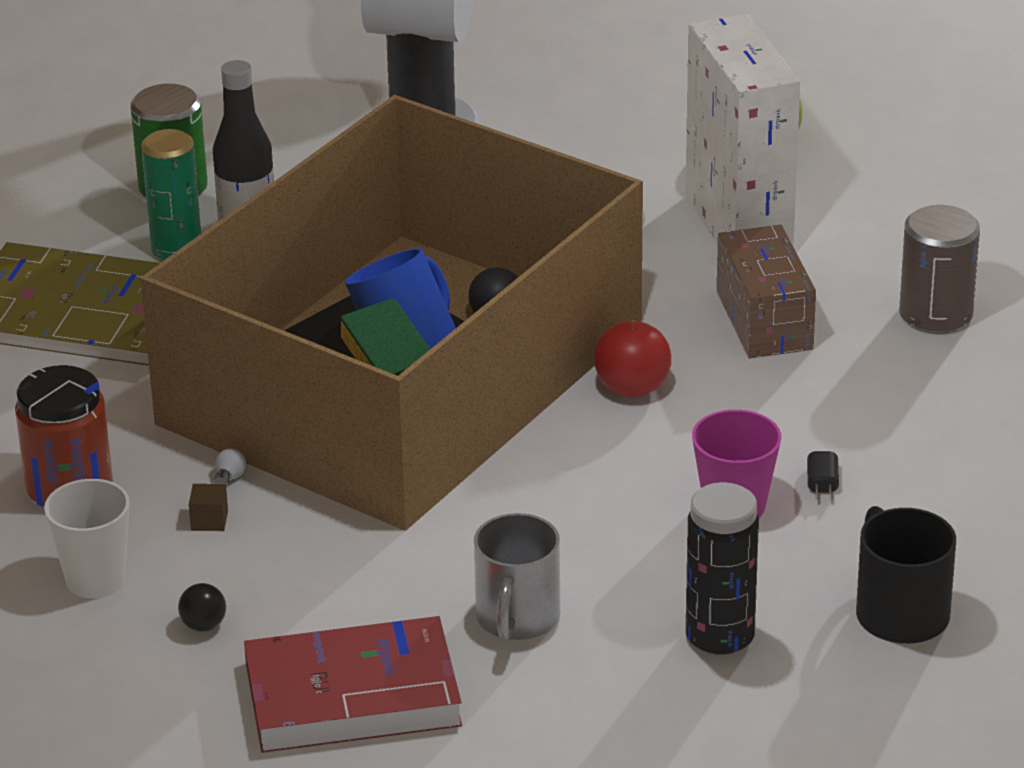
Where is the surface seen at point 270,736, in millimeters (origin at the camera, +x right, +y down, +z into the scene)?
(-204, 298, 2757)

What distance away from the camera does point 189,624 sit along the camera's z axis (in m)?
2.877

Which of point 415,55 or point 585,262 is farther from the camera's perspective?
point 415,55

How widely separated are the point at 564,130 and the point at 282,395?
69.0 cm

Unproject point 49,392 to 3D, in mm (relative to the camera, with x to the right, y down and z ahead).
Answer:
(-424, 8, 2994)

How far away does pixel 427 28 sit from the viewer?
11.219ft

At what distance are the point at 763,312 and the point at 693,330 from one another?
0.319 ft

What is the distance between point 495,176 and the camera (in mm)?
3281

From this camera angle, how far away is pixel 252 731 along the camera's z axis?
9.143 feet

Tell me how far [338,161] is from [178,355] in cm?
30.3

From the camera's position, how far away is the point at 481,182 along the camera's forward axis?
329.7 cm

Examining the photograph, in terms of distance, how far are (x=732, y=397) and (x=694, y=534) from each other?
401 mm

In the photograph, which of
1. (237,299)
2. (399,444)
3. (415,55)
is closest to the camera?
(399,444)

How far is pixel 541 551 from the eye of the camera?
9.528ft

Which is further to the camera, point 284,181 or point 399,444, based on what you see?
point 284,181

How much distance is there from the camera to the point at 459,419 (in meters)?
3.024

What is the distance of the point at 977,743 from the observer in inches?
108.65
